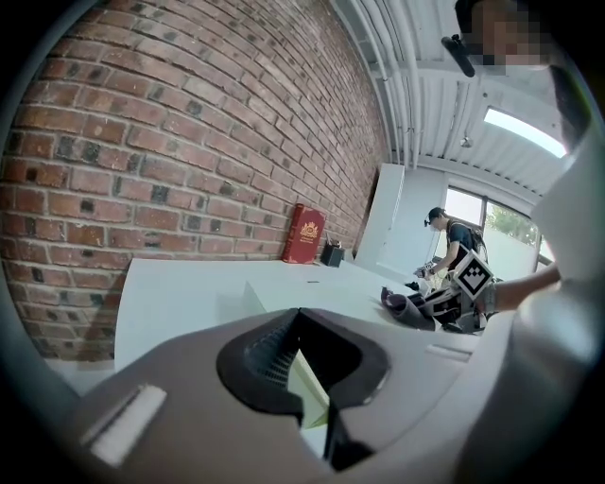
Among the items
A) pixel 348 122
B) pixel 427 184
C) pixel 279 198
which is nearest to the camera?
pixel 279 198

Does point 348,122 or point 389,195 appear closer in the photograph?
point 348,122

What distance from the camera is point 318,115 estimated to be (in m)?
0.564

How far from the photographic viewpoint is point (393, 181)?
1405 millimetres

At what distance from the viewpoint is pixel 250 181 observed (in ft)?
1.450

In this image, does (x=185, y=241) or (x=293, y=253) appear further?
(x=293, y=253)

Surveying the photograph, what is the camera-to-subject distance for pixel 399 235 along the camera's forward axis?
236.6 cm

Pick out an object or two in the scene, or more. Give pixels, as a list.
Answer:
- board (307, 384)

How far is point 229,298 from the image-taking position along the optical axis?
11.10 inches

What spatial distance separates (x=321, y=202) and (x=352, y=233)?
76.4 centimetres

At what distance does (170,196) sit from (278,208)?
1.253ft

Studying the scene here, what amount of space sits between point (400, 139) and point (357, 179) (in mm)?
1625

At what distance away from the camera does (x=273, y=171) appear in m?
0.499

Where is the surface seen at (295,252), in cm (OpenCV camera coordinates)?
(-1.9, 6.3, 66.5)

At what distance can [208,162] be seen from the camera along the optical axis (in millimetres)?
323

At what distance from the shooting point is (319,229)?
72.6 centimetres

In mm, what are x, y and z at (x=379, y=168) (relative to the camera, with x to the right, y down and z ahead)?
(1095, -972, 1685)

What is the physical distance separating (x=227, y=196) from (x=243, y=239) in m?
0.163
